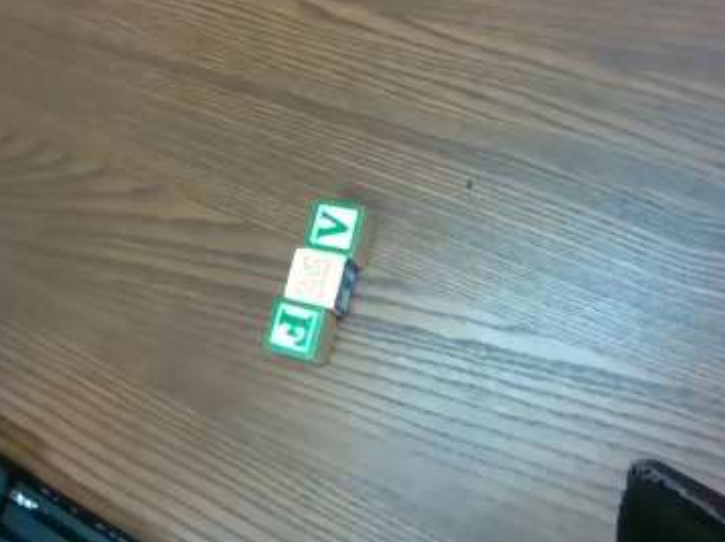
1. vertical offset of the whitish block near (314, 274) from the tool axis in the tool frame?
down 3.6 in
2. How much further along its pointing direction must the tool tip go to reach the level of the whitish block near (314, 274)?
around 10.2 in
